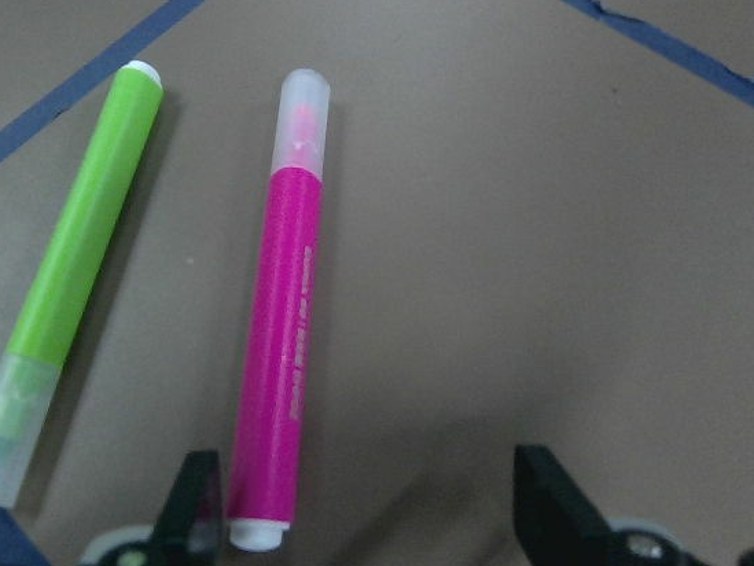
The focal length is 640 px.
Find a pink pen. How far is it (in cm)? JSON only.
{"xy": [269, 410], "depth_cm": 15.4}
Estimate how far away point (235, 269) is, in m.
0.185
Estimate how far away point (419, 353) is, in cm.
17.2
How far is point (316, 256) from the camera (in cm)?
18.5
